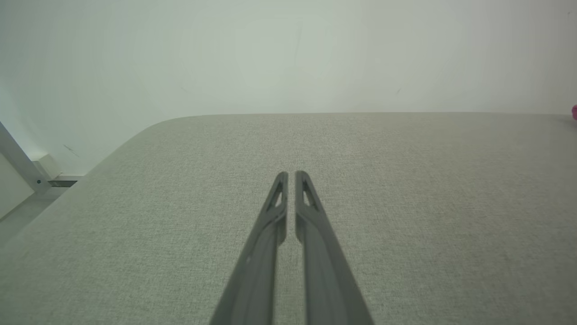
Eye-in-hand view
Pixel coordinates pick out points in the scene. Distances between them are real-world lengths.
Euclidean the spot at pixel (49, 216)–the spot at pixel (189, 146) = 0.19m
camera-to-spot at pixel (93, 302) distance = 0.16m
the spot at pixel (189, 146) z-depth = 0.35m
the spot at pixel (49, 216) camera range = 0.24m
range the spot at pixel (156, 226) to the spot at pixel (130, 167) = 0.15m
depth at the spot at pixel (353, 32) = 0.52m
